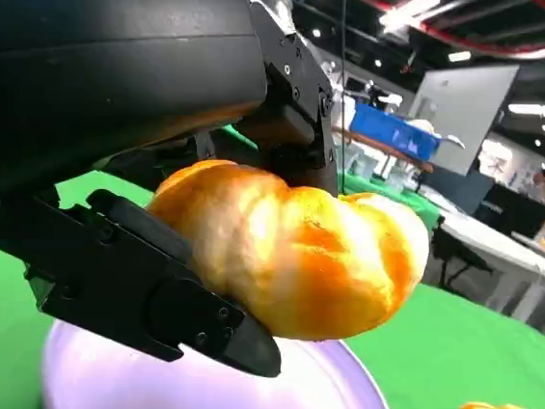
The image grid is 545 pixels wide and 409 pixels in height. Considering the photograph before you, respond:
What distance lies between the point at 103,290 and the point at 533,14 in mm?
5718

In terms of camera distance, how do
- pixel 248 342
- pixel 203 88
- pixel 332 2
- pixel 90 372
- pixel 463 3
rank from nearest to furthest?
pixel 203 88 < pixel 248 342 < pixel 90 372 < pixel 463 3 < pixel 332 2

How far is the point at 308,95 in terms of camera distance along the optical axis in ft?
0.43

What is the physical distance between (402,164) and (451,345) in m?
0.70

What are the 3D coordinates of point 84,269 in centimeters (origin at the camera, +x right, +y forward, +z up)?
(-3.9, 7.9, -1.4)

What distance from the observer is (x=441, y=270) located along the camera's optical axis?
2.88 meters

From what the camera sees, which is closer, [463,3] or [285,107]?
[285,107]

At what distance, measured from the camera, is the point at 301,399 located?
23.9cm

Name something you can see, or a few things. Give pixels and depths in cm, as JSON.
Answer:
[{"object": "plate", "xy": [279, 401], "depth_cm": 23.1}]

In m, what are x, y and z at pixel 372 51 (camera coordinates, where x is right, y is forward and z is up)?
(1.533, 5.809, 2.347)

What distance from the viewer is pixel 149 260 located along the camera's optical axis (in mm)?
88

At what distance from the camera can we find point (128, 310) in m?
0.09

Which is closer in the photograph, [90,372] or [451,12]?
[90,372]

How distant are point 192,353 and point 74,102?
0.22 meters

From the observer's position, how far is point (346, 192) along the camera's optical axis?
89.4cm

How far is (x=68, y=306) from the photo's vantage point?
0.08m

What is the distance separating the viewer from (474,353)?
16.66 inches

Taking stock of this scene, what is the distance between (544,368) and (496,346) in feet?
0.20
